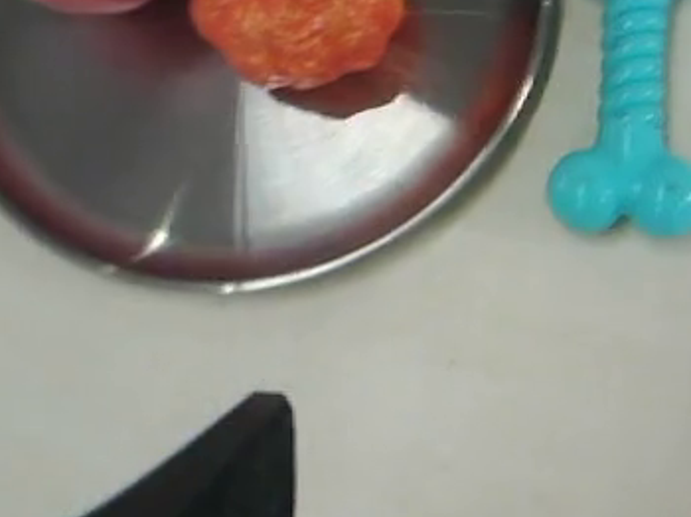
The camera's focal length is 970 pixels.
Sweeping your eyes across from the right edge, would the plate near (x=109, y=194) be seen before or after the midpoint?

after

If the turquoise bone were shoved to the right across the picture, would it head toward the middle or the edge?

the edge

